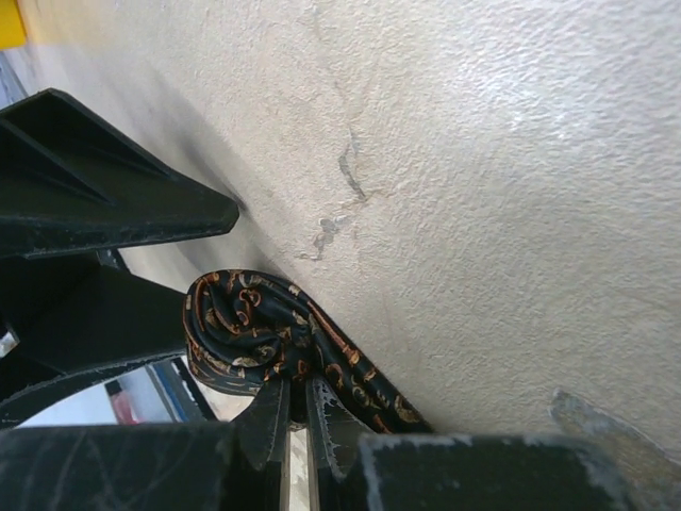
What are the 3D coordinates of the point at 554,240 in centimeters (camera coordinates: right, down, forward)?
(3.3, -0.2, 7.4)

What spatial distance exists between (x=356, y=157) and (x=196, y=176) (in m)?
0.104

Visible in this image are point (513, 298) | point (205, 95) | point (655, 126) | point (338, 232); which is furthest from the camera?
point (205, 95)

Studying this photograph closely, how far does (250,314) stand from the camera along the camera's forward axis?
0.473 feet

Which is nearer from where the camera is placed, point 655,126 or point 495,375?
point 655,126

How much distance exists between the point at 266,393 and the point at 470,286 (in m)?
0.056

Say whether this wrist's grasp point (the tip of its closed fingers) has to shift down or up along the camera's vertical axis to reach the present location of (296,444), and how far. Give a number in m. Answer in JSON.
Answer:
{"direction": "down", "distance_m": 0.046}

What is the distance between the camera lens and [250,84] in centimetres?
12.8

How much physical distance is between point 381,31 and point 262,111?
5.1 cm

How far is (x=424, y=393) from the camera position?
115 millimetres

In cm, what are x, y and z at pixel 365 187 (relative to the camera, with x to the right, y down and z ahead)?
(0.5, -1.5, 10.5)

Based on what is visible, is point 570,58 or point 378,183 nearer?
point 570,58

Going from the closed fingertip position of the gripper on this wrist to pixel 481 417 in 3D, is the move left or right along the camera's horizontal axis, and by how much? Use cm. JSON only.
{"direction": "right", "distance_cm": 4.3}

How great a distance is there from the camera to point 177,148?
0.634 ft

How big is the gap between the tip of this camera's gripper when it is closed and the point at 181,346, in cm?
6.7

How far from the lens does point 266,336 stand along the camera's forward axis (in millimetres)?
138

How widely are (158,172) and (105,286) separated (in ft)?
0.261

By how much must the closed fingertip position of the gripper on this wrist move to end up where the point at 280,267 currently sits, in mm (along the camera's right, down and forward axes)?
(-8, -34, 9)

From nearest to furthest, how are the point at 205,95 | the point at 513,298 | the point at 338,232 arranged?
the point at 513,298
the point at 338,232
the point at 205,95

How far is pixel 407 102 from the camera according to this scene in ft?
0.287

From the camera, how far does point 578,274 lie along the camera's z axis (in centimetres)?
7.3

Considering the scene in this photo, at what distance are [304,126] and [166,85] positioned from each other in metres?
0.093

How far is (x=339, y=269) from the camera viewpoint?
12.5 centimetres

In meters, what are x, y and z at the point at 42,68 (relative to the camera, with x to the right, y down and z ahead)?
(-0.274, -0.172, 0.404)

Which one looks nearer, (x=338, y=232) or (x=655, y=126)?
(x=655, y=126)

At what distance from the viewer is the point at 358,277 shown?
120 mm

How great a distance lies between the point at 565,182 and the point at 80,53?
0.298m
